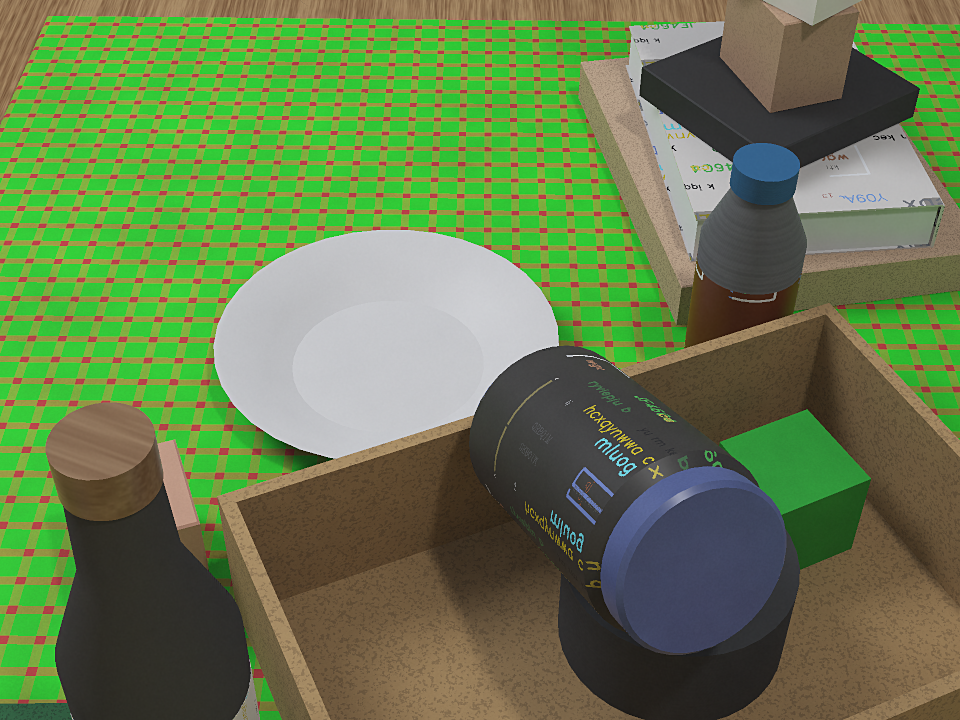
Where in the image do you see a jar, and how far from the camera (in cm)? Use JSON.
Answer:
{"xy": [628, 500], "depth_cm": 50.4}

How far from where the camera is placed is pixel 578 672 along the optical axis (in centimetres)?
61.7

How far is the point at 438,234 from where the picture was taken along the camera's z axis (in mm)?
807

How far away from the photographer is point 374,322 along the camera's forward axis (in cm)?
78.2

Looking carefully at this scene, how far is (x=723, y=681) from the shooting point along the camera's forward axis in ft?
1.920

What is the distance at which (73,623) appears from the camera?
0.444 metres

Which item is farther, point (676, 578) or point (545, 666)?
point (545, 666)

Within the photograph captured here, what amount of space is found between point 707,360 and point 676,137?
7.74 inches

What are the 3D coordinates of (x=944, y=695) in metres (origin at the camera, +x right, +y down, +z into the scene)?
(0.169, 0.122, 0.530)

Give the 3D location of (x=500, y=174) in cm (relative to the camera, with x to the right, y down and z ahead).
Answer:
(1.3, -11.3, 88.8)

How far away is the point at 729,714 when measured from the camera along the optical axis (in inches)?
23.84

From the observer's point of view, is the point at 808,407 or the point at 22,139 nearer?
the point at 808,407

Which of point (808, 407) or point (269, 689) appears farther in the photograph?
point (808, 407)

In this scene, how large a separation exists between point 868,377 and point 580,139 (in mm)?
313

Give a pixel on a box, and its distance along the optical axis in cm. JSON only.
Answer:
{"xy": [787, 53], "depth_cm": 77.4}

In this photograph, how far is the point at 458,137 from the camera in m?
0.916

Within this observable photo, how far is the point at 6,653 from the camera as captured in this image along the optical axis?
0.630 m

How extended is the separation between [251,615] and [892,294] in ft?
1.329
